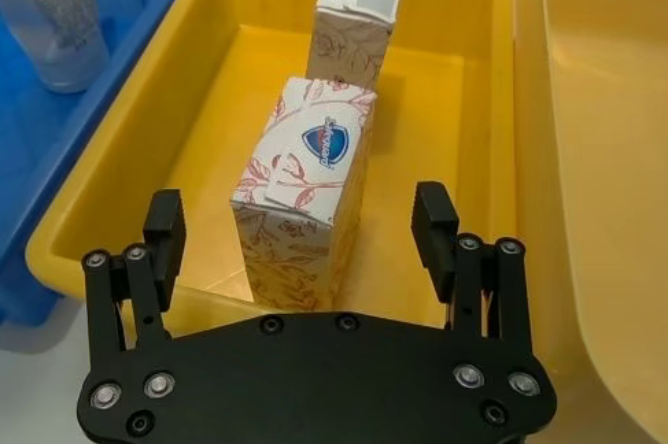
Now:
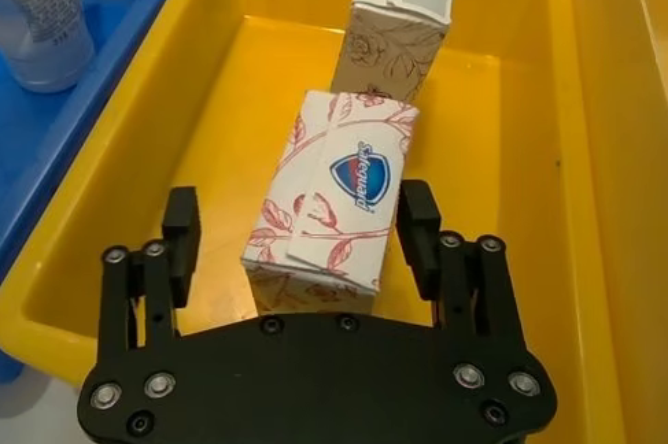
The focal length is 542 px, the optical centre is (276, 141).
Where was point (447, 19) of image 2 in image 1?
[392, 19]
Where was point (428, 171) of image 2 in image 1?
[395, 155]
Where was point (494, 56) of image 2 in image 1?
[459, 56]
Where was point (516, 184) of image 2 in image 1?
[468, 162]
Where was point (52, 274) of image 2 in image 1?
[74, 224]
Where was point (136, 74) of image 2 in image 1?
[142, 70]
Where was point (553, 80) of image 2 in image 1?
[491, 70]
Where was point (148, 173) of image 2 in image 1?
[153, 154]
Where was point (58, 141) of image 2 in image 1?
[79, 123]
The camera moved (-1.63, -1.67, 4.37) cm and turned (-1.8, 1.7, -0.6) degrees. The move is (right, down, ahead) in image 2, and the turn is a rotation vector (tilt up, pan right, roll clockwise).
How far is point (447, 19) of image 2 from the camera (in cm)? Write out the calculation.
Match in image 1: (392, 19)
Lens distortion: small
Corrected for the turn = (392, 19) rotated by (1.8, -1.7, 0.6) degrees = (377, 3)
Parallax in x = 377 - 447 = -70 px
Pixels from centre = 377 - 276 = 101 px
Depth = (focal length * move right - pixels from centre * move ahead) / parallax = (542 * (-1.63) - 101 * 4.37) / (-70) = (-883.46 - 441.37) / (-70) = -1324.83 / (-70) = 18.9 cm
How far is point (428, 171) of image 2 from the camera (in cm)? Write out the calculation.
Match in image 1: (395, 155)
Lens distortion: small
Corrected for the turn = (395, 155) rotated by (1.8, -1.7, 0.6) degrees = (378, 139)
Parallax in x = 378 - 428 = -50 px
Pixels from centre = 378 - 276 = 102 px
Depth = (focal length * move right - pixels from centre * move ahead) / parallax = (542 * (-1.63) - 102 * 4.37) / (-50) = (-883.46 - 445.74) / (-50) = -1329.2 / (-50) = 26.6 cm
